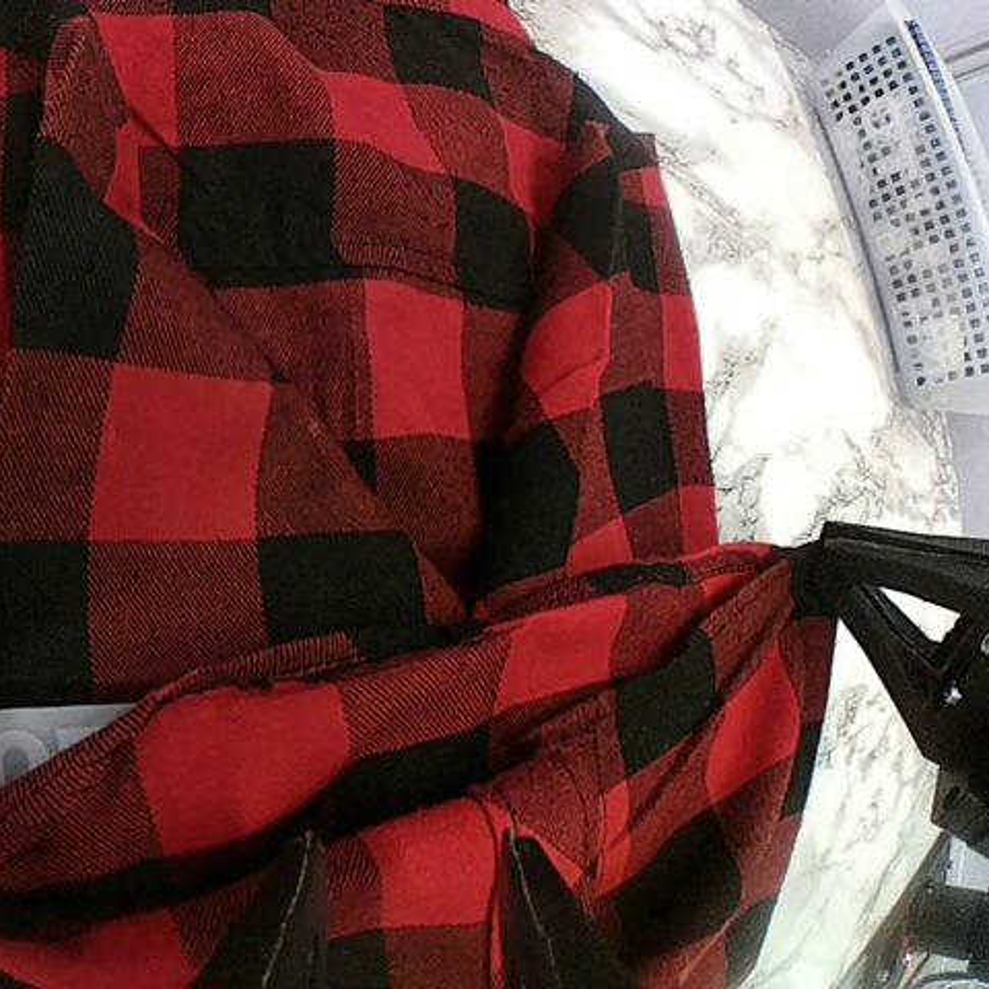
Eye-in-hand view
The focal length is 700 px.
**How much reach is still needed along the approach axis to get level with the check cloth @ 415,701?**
5 cm

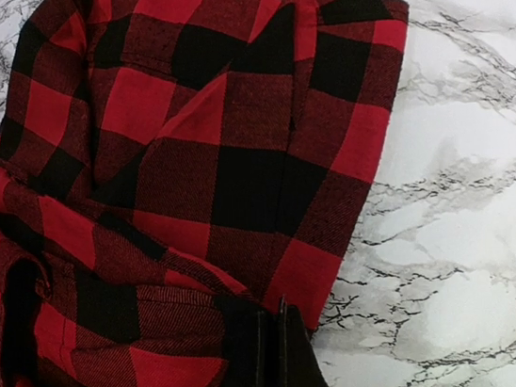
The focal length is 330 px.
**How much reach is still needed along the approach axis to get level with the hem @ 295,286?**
4 cm

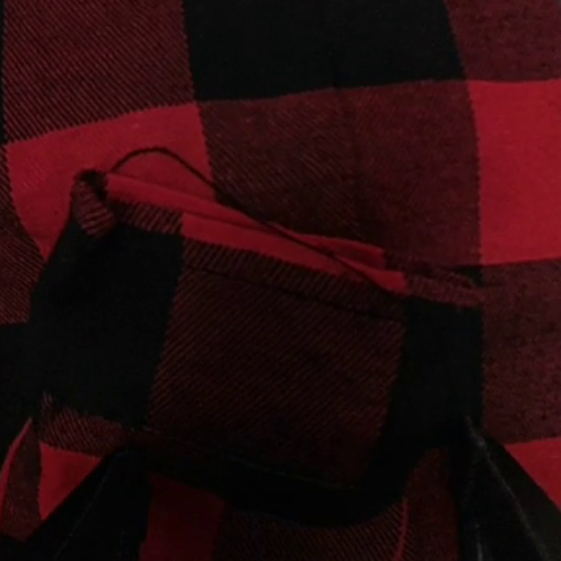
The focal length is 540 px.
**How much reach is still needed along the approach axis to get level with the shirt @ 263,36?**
5 cm

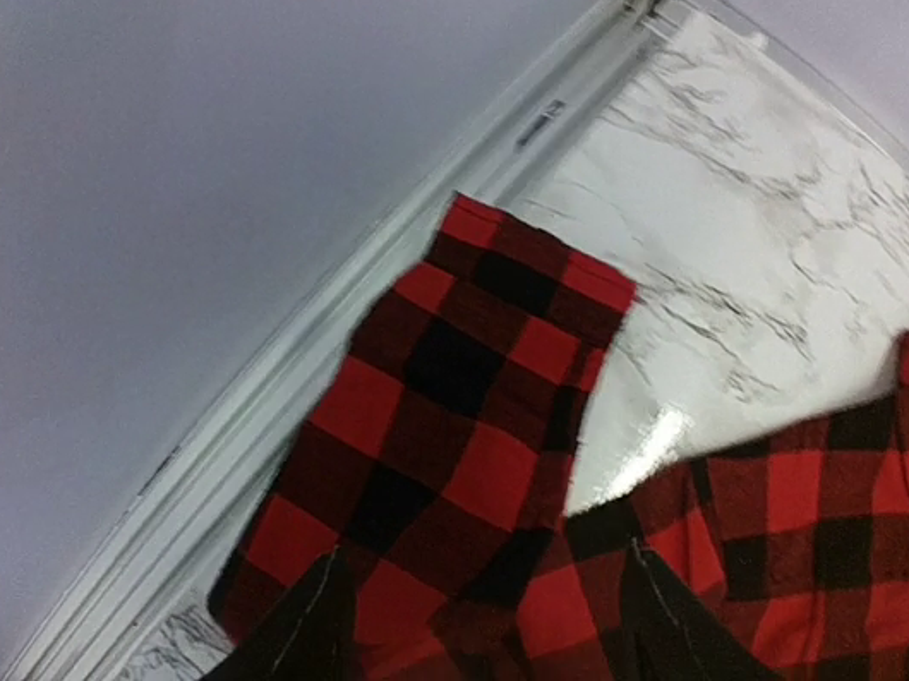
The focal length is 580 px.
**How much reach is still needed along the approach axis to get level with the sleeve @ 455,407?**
15 cm

